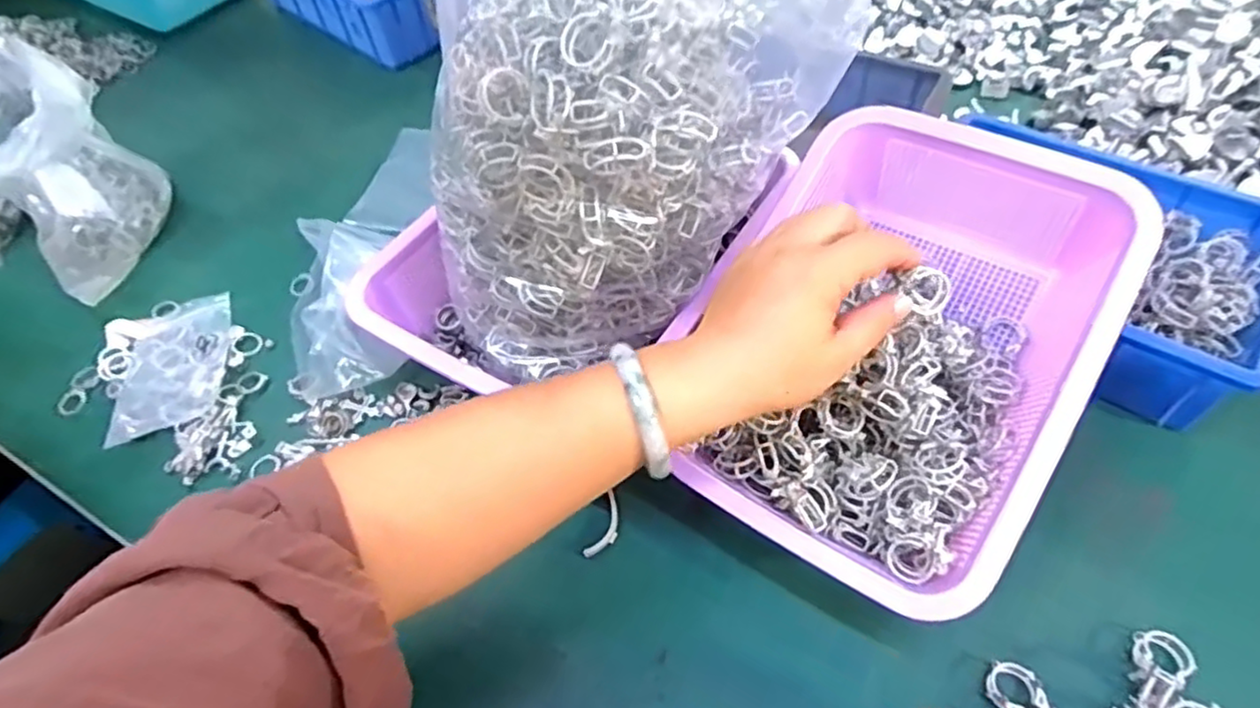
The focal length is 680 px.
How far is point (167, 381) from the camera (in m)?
0.502
